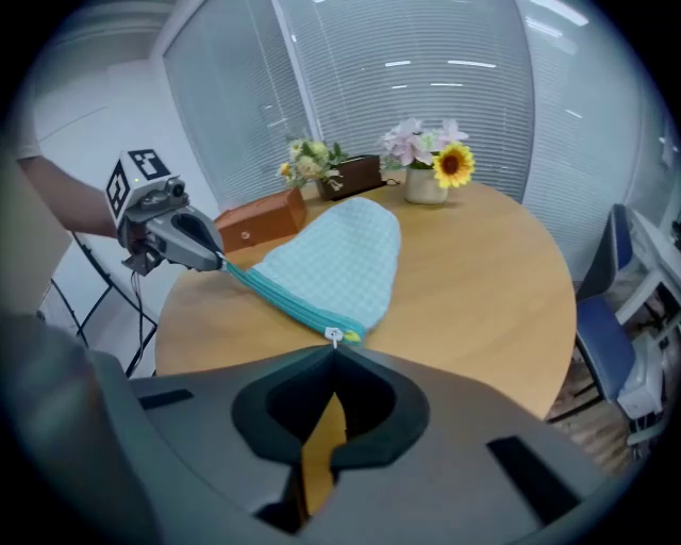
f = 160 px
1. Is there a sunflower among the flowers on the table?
Yes, a sunflower is visible among the flowers.
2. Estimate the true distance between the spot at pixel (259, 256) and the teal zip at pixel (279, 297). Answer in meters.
0.188 metres
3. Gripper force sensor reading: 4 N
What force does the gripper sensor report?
The gripper force sensor reports 4 N.
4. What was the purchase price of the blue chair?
The price of the blue chair cannot be determined from the photo.
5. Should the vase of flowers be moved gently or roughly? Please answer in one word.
Gently
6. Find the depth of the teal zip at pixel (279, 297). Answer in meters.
0.170 metres
